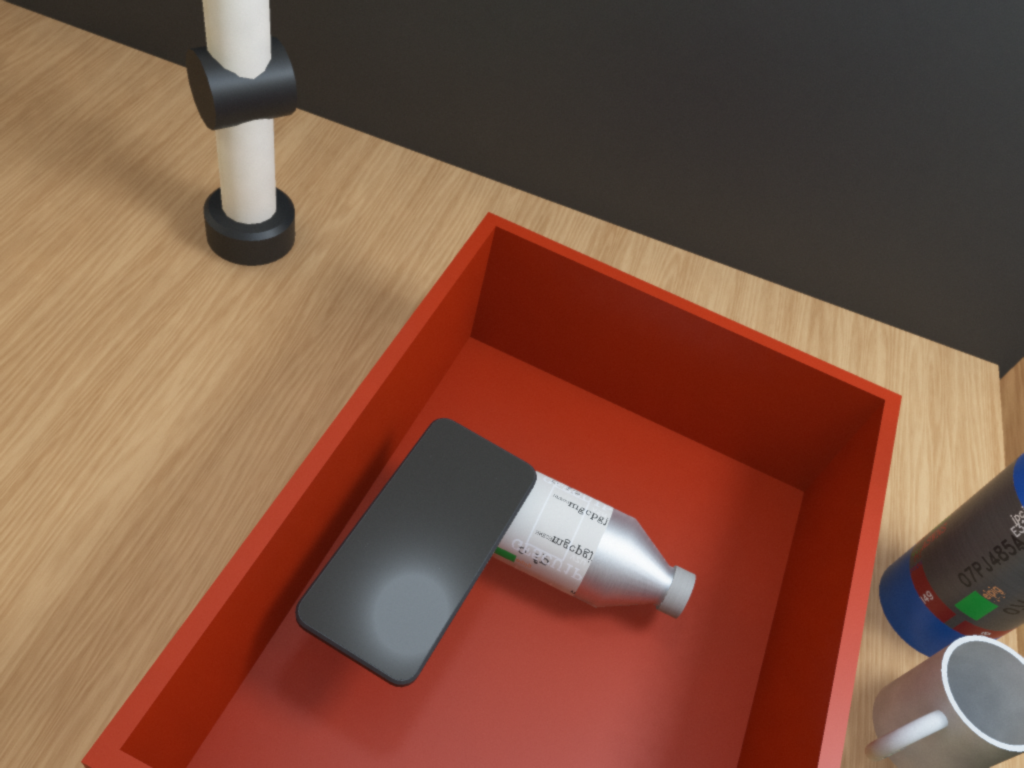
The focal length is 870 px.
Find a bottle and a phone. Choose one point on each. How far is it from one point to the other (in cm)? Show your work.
Bottle: at (591, 551), depth ≈ 52.1 cm
Phone: at (416, 552), depth ≈ 48.9 cm
Difference across the image ≈ 10.2 cm
Depth difference = 52.1 − 48.9 = 3.2 cm
Total distance = √(difference across the image² + depth difference²) = √(10.2² + 3.2²) = 10.7 cm
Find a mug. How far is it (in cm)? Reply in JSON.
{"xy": [930, 701], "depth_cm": 50.1}
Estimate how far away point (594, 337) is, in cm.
62.7
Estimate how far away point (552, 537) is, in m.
0.524
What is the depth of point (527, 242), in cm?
59.0
